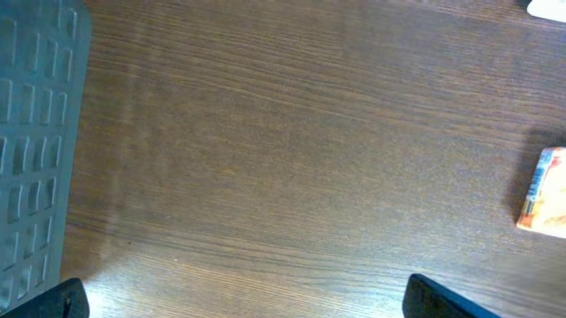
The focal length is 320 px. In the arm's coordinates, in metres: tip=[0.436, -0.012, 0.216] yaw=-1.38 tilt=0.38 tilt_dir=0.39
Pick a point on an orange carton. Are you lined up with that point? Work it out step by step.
Orange carton: pixel (548, 189)
Where the gripper would land: (265, 195)
Error right in the picture ≈ 0.244 m
Error up in the picture ≈ 0.013 m
Picture right, in the arm's axes = (cos(yaw), sin(yaw)) = (cos(-1.38), sin(-1.38)) = (0.190, -0.982)
Picture up, in the arm's axes = (-sin(yaw), cos(yaw)) = (0.982, 0.190)
Move = error right × picture right + error up × picture up = 0.244 × (0.190, -0.982) + 0.013 × (0.982, 0.190) = (0.059, -0.237) m
Target = tip + move = (0.436, -0.012) + (0.059, -0.237) = (0.495, -0.249) m
Distance to move = √(0.059² + (-0.237)²) = 0.244 m
Lined up (within 0.02 m)? 0.244 ≥ 0.02, so no
